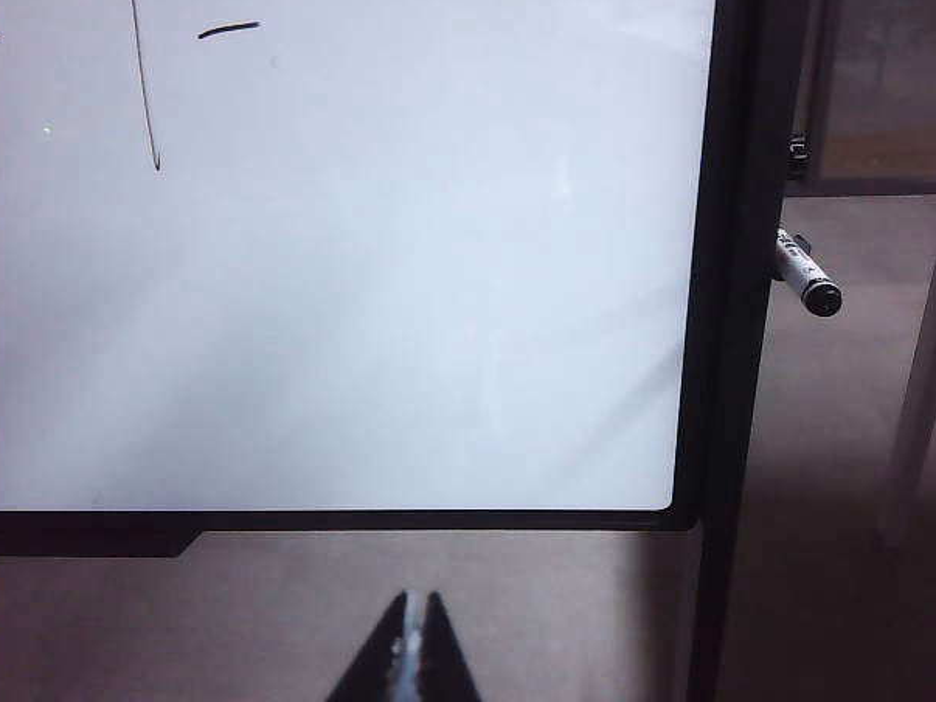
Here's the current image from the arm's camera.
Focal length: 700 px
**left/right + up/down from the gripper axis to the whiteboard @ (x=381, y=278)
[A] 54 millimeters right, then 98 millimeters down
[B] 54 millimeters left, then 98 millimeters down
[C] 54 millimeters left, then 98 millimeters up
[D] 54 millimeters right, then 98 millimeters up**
[B] 54 millimeters left, then 98 millimeters down

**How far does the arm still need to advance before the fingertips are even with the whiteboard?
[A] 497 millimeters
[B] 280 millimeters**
[B] 280 millimeters

